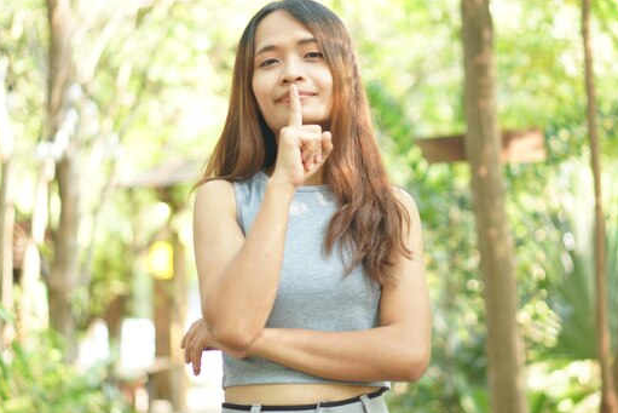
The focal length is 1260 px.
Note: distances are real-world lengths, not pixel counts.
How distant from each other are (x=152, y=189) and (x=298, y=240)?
55.9 feet

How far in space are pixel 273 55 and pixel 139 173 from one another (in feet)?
56.7

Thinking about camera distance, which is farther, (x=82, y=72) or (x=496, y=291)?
(x=82, y=72)

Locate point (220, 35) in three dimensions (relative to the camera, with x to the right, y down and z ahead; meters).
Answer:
(-1.10, -2.13, 15.73)

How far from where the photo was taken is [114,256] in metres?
20.6

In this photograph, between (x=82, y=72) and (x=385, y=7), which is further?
(x=385, y=7)

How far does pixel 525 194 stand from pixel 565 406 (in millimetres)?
1557

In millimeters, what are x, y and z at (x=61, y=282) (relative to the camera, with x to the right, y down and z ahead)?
(-2147, 660, 10931)

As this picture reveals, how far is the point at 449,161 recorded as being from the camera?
730cm

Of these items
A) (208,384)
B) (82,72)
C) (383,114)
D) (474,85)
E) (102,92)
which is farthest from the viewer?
(208,384)

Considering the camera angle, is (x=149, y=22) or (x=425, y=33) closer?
(x=149, y=22)

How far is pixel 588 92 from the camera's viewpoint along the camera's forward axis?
4.69 metres

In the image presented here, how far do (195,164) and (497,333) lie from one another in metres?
13.5

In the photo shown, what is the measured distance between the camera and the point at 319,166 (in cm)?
203

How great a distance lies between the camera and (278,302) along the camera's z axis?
202 cm

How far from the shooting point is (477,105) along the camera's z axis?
5243 mm

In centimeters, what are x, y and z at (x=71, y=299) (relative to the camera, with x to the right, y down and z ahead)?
(-207, 81, 1101)

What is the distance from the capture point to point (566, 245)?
7.40m

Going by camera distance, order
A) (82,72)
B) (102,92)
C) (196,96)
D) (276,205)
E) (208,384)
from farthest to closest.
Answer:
(208,384) → (196,96) → (102,92) → (82,72) → (276,205)

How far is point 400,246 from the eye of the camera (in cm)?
206

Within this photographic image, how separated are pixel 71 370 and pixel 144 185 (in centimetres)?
768

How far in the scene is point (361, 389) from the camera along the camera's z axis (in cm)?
203

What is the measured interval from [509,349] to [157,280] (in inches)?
590
